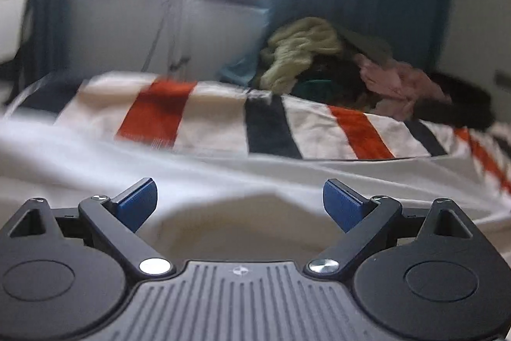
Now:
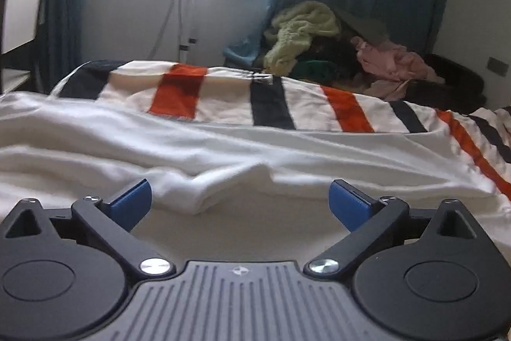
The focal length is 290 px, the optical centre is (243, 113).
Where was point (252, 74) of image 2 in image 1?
[248, 93]
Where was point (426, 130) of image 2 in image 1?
[447, 152]
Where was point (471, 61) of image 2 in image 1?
[477, 76]
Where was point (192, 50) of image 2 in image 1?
[185, 69]
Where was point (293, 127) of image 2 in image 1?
[299, 154]
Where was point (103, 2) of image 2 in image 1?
[92, 18]
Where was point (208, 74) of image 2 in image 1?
[194, 91]
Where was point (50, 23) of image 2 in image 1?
[37, 39]
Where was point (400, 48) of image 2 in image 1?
[405, 65]
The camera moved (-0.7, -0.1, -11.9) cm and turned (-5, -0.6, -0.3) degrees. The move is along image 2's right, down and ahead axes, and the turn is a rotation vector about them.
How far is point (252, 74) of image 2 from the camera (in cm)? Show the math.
Match in image 1: (248, 93)
Lens distortion: small
Without the rotation = (248, 93) rotated by (5, 0.6, 0.3) degrees = (251, 67)
Parallax in y = 67 - 74 = -7 px, too small to triangulate
Depth ≈ 75.4 cm
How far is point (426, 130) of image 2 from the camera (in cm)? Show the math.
Match in image 1: (447, 152)
Lens distortion: too large to triangulate
Depth ≈ 68.9 cm
